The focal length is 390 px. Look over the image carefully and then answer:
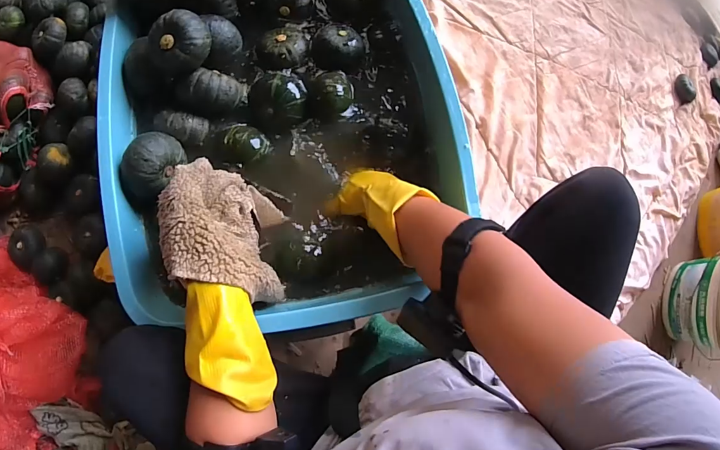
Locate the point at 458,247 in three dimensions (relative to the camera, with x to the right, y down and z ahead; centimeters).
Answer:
(8.4, 1.9, 32.7)

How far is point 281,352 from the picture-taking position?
27.86 inches

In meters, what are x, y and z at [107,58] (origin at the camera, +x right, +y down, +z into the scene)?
(-0.343, -0.239, 0.426)

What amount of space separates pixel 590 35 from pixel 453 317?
1.004 m

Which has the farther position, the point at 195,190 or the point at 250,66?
the point at 250,66

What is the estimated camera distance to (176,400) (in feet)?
1.029

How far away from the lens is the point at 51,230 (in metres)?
0.667

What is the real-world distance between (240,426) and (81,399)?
56.7 cm

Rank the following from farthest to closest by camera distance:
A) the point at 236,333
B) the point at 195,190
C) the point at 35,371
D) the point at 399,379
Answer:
the point at 35,371, the point at 399,379, the point at 195,190, the point at 236,333

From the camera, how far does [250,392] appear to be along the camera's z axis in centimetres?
30.7

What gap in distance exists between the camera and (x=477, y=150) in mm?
791

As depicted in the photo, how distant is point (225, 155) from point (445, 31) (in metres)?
0.593

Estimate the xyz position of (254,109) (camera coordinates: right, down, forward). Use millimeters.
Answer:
(-141, -161, 508)

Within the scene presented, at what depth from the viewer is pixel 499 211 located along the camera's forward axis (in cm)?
77.6

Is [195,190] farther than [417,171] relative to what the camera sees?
No

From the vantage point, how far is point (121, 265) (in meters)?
0.399

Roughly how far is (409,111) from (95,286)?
64.7cm

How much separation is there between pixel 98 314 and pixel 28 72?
1.835 feet

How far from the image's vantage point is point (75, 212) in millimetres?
651

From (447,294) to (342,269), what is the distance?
209 mm

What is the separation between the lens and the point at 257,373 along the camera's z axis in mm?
321

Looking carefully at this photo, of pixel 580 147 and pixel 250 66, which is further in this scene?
pixel 580 147

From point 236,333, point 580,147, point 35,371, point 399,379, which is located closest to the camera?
point 236,333
